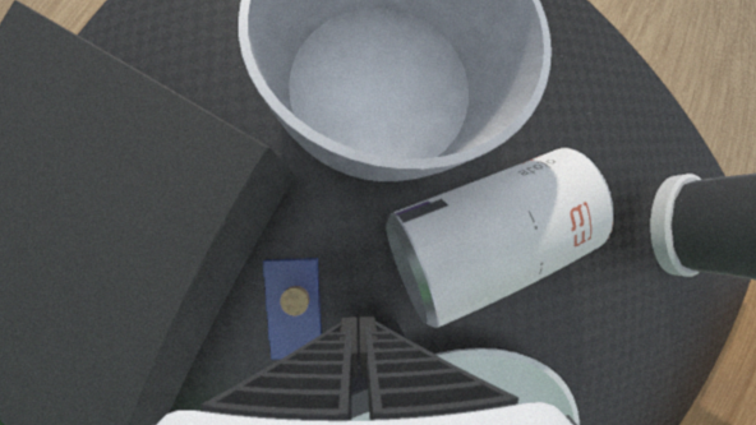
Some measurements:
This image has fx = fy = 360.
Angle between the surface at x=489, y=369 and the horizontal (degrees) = 25
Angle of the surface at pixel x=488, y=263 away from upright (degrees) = 82
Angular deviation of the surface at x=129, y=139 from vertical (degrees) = 90
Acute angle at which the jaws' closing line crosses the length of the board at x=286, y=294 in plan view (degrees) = 89
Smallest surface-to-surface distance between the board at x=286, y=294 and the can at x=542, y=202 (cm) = 4.4
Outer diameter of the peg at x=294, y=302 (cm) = 1.6
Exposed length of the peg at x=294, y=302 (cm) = 1.0
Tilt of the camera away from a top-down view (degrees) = 6
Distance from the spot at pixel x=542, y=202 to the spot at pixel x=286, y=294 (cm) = 14.6
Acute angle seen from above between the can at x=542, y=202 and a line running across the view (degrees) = 20
